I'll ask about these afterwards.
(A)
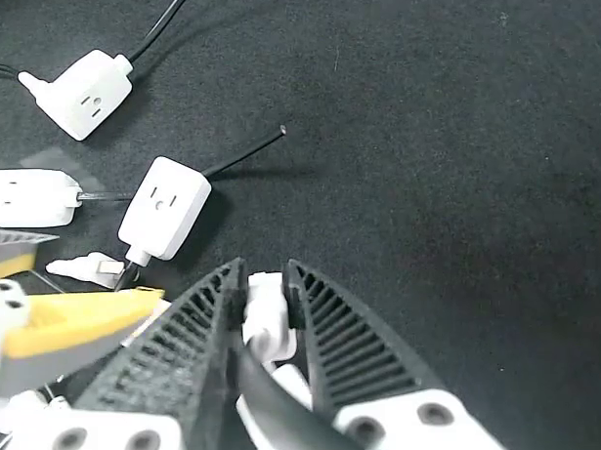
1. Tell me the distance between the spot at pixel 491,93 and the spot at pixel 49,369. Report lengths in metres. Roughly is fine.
The estimated distance from the spot at pixel 49,369 to the spot at pixel 491,93 is 0.24 m.
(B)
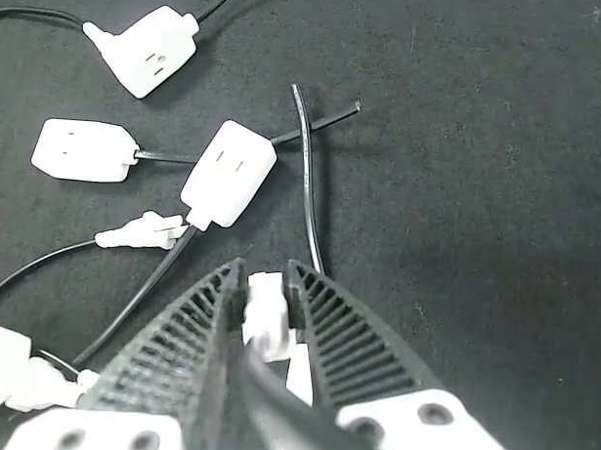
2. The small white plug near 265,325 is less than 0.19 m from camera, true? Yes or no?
Yes
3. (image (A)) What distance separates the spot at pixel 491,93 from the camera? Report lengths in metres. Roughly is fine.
The image puts the spot at pixel 491,93 at a depth of 0.24 m.
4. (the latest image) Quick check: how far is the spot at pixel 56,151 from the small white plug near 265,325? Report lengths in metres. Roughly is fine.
Between the spot at pixel 56,151 and the small white plug near 265,325, the distance is 0.19 m.
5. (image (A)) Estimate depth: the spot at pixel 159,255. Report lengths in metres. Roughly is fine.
Along the camera's viewing axis, the spot at pixel 159,255 is 0.22 m out.
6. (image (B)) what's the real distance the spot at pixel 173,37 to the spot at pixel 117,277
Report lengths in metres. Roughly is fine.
A straight line from the spot at pixel 173,37 to the spot at pixel 117,277 would be 0.14 m long.
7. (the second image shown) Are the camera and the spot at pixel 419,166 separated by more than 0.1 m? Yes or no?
Yes
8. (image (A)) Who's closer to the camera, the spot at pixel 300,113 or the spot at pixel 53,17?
Of the spot at pixel 53,17 and the spot at pixel 300,113, the one nearer the lens is the spot at pixel 300,113.
